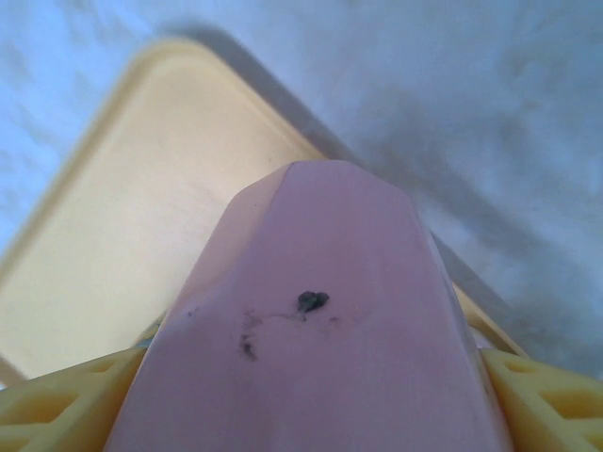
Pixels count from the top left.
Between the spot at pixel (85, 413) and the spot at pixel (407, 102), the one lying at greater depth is the spot at pixel (407, 102).
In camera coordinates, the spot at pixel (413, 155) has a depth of 192 millimetres.
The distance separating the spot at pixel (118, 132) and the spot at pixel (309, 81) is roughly 111 millimetres.
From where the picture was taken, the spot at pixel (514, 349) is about 197 millimetres away.
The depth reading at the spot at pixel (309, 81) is 190 millimetres.
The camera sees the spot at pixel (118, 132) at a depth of 207 millimetres.
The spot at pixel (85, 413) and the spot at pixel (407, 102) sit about 180 millimetres from each other.
